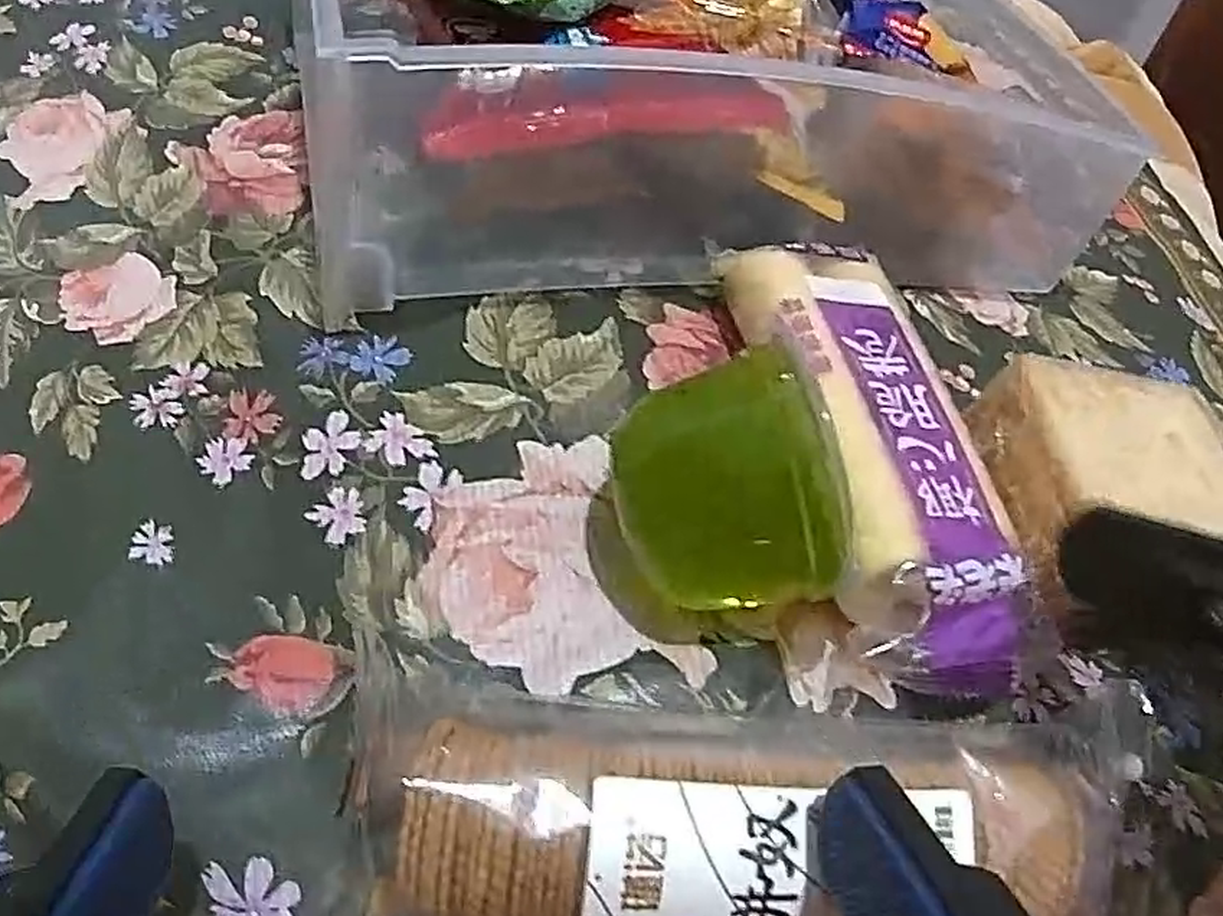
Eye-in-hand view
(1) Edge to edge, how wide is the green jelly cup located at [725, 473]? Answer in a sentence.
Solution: The real-world width of the green jelly cup located at [725, 473] is close to 39 millimeters.
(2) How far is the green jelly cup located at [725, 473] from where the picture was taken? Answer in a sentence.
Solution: Seen from the camera, the green jelly cup located at [725, 473] lies at a depth of 146 millimeters.
